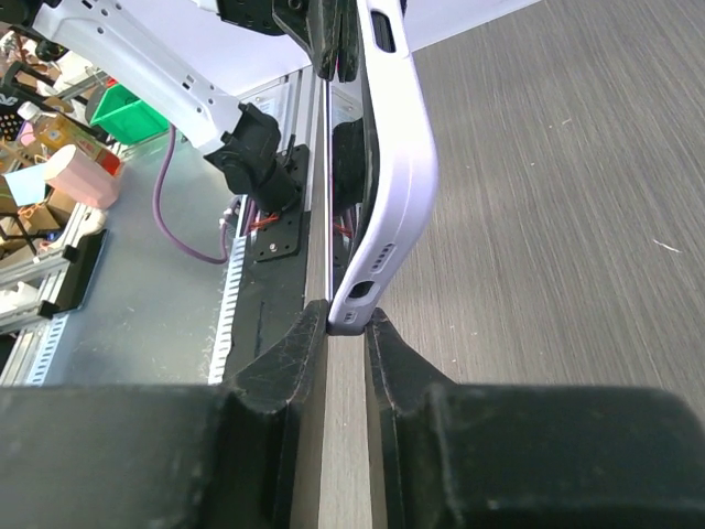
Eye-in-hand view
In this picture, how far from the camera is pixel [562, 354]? 373mm
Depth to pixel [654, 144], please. 430mm
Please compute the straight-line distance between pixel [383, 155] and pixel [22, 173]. 3166mm
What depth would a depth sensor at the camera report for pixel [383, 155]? 87mm
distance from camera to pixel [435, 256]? 476mm
